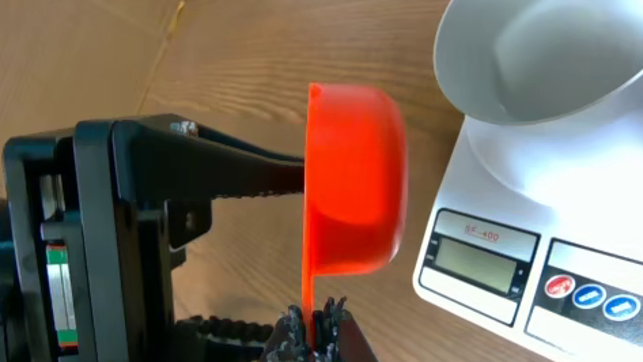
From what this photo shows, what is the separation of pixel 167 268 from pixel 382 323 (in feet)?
0.656

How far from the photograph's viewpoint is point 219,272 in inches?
19.36

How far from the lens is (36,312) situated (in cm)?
11.4

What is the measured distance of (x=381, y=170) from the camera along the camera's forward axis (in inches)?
3.92

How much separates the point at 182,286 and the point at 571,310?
0.436 m

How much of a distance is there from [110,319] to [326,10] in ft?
1.507

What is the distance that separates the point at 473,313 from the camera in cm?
26.8

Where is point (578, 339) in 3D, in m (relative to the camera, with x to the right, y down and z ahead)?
(0.131, 0.081, 0.226)

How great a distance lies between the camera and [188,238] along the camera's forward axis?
22.6 centimetres

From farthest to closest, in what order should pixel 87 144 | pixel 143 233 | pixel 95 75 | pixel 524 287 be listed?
pixel 95 75, pixel 524 287, pixel 143 233, pixel 87 144

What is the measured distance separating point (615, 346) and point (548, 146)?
0.345 feet

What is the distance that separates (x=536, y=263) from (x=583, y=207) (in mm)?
40

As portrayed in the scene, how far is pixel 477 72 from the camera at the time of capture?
27.2 cm

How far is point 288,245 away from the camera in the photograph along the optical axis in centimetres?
42.5

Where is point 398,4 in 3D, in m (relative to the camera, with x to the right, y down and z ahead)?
(0.073, -0.167, 0.426)

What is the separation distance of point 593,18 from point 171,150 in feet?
0.805

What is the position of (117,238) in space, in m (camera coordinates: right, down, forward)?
(-0.054, 0.015, 0.114)

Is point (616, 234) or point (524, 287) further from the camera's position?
point (524, 287)

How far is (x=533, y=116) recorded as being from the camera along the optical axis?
259mm

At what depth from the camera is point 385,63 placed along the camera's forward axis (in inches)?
16.25

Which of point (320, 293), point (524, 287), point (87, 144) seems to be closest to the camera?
point (87, 144)

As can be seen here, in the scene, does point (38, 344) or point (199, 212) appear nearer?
point (38, 344)
